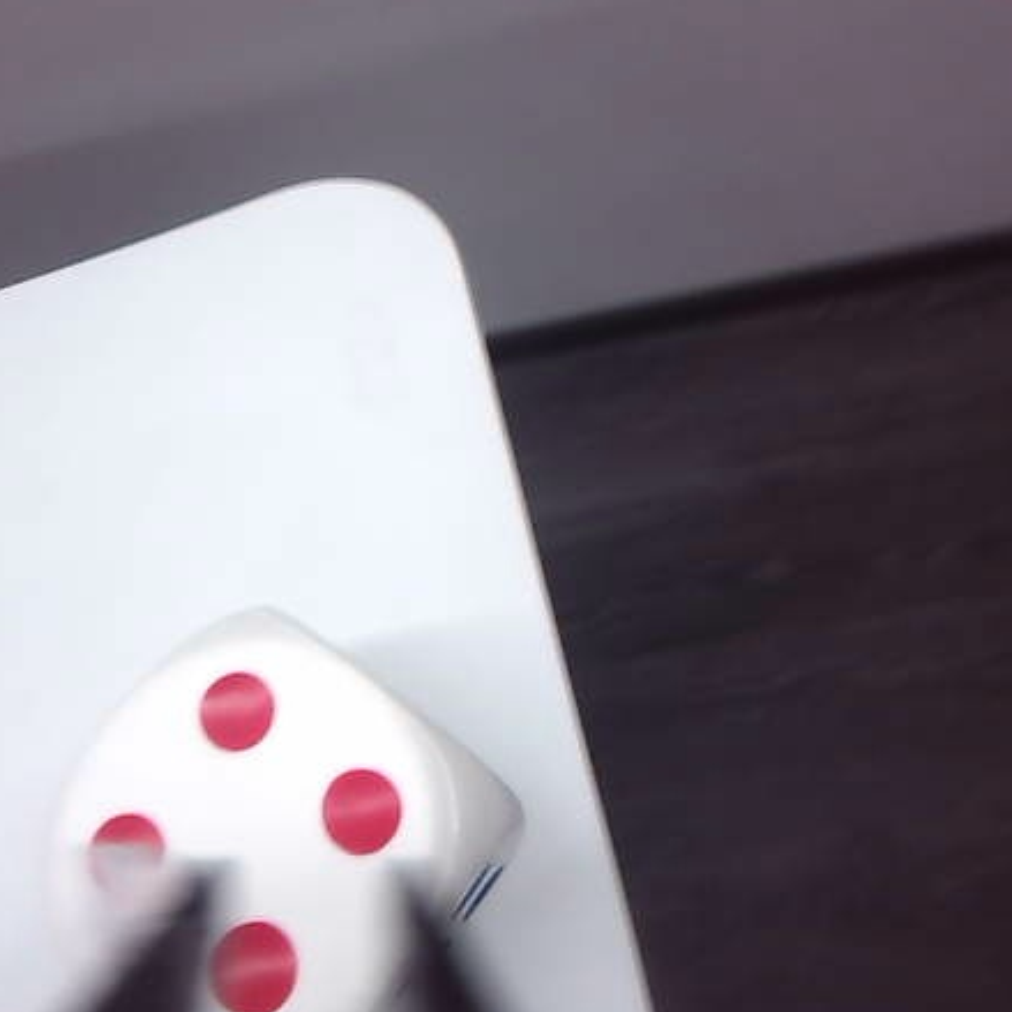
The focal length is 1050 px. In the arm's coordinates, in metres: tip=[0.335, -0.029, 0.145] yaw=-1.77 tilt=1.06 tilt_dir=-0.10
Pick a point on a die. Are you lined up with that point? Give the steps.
Die: at (261, 766)
Where the gripper would land, going straight down: (505, 981)
Error right in the picture ~ -0.042 m
Error up in the picture ~ 0.035 m
Picture right, in the arm's axes = (cos(yaw), sin(yaw)) = (cos(-1.77), sin(-1.77)) = (-0.198, -0.980)
Picture up, in the arm's axes = (-sin(yaw), cos(yaw)) = (0.980, -0.198)
Move = error right * picture right + error up * picture up = -0.042 * (-0.198, -0.980) + 0.035 * (0.980, -0.198) = (0.043, 0.034) m
Goal = tip + move = (0.335, -0.029) + (0.043, 0.034) = (0.378, 0.005) m
Length of the move = sqrt(0.043**2 + 0.034**2) = 0.055 m
Lined up (within 0.02 m)? 0.055 >= 0.02, so no
